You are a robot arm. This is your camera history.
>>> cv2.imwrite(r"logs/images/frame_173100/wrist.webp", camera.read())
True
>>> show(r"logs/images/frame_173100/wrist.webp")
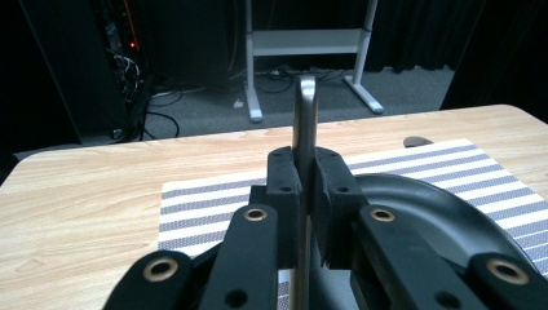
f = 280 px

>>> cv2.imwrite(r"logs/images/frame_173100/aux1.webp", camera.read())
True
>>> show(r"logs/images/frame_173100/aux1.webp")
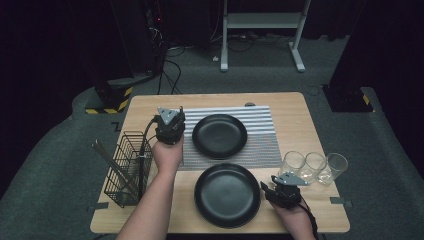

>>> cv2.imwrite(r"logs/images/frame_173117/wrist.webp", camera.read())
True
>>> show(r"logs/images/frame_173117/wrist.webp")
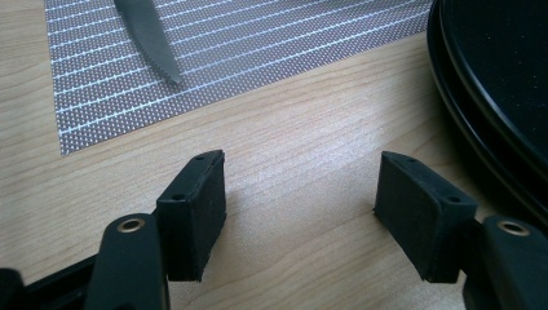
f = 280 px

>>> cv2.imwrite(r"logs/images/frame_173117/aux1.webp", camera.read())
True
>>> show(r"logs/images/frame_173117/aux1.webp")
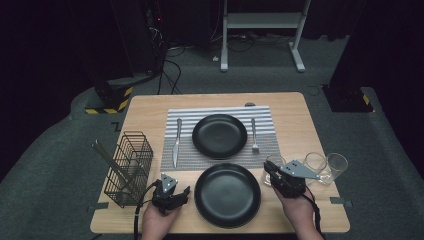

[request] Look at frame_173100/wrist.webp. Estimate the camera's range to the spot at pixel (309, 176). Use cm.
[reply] ~10.0 cm.
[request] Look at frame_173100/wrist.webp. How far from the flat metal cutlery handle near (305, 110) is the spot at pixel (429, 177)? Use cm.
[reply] ~32.9 cm.
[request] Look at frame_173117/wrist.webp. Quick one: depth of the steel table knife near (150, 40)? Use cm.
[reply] ~14.8 cm.
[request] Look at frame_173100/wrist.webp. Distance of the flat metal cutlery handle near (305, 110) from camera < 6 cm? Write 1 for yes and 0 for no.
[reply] 0
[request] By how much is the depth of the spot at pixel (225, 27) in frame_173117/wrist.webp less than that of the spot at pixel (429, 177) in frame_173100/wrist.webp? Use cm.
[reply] 20.1 cm.
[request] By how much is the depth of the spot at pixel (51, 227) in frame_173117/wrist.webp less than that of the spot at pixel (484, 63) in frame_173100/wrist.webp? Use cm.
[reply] 109.6 cm.
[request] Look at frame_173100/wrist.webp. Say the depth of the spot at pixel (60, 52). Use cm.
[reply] ~109.3 cm.
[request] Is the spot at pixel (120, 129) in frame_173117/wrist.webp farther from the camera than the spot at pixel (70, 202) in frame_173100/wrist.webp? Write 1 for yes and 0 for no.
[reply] 0
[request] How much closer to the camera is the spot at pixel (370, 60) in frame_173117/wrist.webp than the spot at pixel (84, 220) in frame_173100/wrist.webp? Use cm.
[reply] 15.1 cm.
